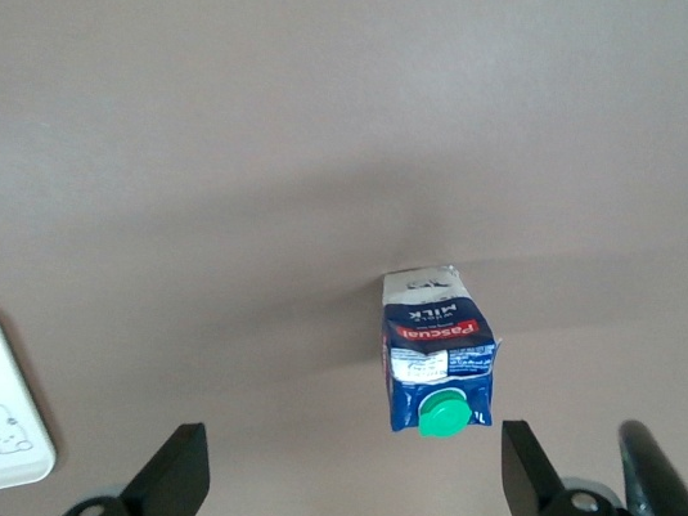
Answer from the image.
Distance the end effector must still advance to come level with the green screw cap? The green screw cap: 147 mm.
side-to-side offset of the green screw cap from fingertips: 49 mm to the right.
